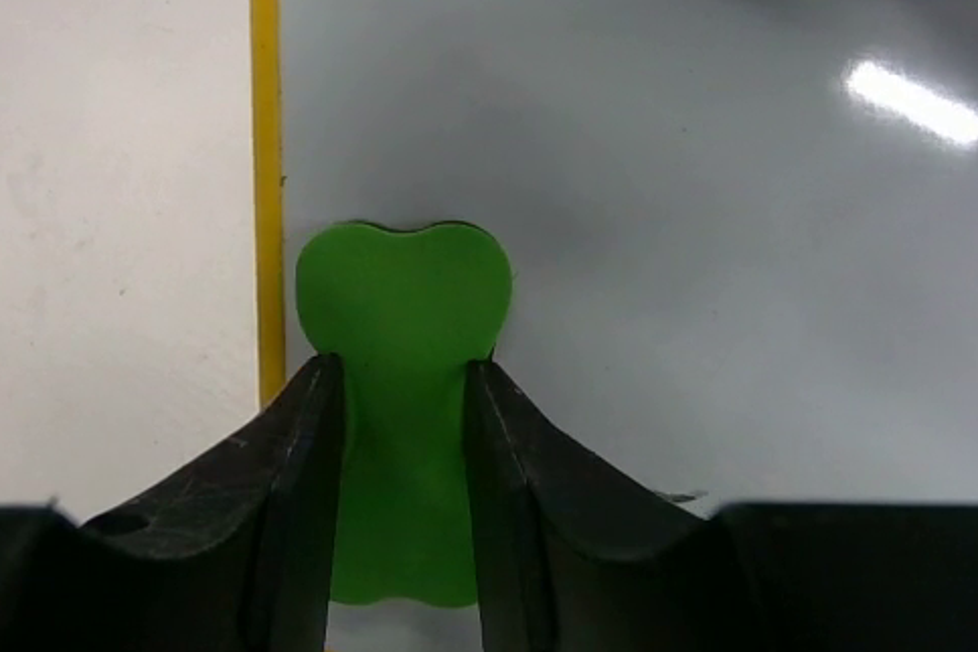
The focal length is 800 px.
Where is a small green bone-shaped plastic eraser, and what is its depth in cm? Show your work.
Location: (408, 308)
Endpoints: (403, 233), (403, 596)
Size in pixels = 596 - 233 = 363 px
True size ≈ 6.5 cm
Depth = focal length × true size / size in pixels = 800 × 6.5 / 363 = 14.3 cm
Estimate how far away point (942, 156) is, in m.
0.151
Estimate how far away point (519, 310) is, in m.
0.162
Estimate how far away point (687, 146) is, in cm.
15.8
